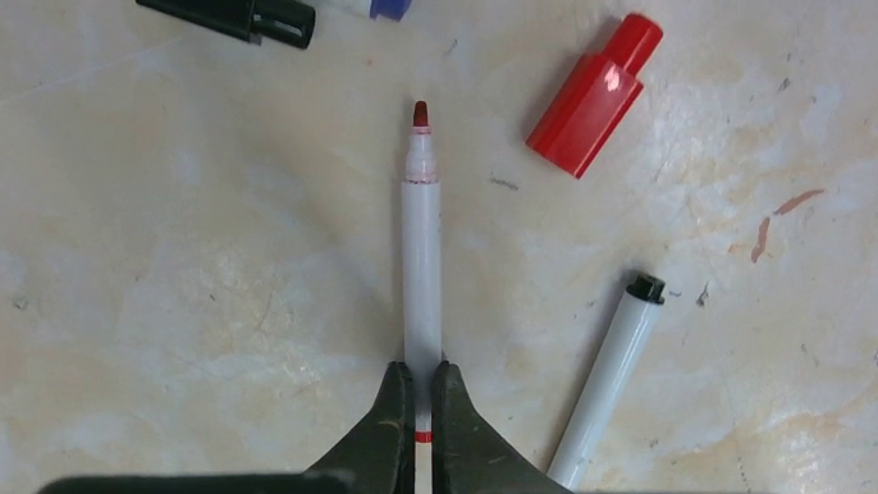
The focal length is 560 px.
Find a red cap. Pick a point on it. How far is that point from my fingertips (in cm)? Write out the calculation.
Where the fingertips would meet: at (427, 379), depth ≈ 14.9 cm
Red cap: at (600, 88), depth ≈ 11.5 cm
Forward = object depth - fingertip depth = 11.5 - 14.9 = -3.4 cm
Right of the fingertips ≈ 3.6 cm
Down from the fingertips ≈ -6.5 cm
Total distance = √(forward² + right² + down²) = √((-3.4)² + 3.6² + (-6.5)²) = 8.2 cm
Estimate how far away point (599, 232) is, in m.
0.14
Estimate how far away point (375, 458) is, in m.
0.08
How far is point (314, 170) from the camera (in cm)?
13.2
